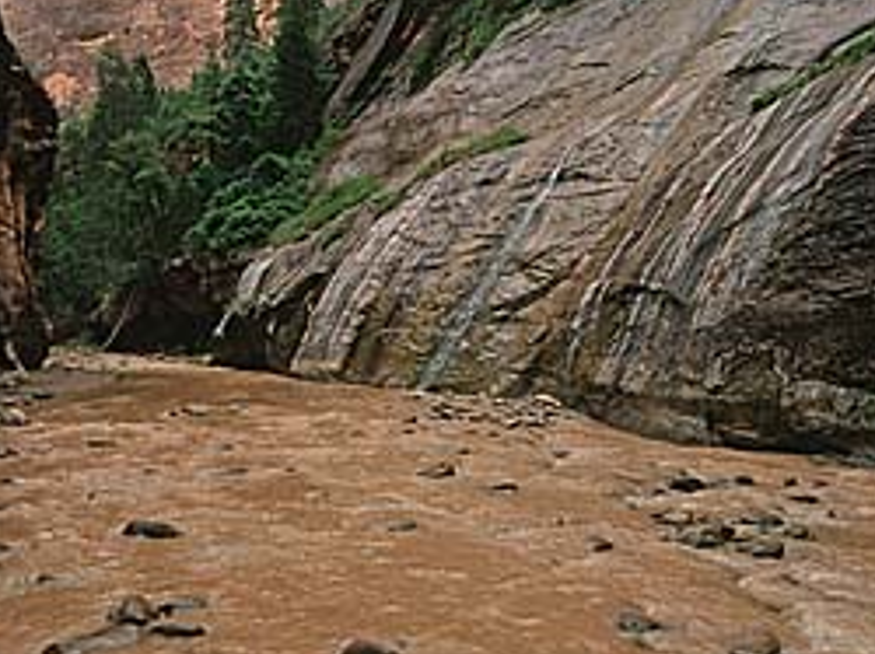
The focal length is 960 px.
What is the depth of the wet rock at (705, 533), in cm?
482.8
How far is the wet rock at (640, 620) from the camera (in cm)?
355.1
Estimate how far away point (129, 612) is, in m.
3.559
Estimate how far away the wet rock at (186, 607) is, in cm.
371.5
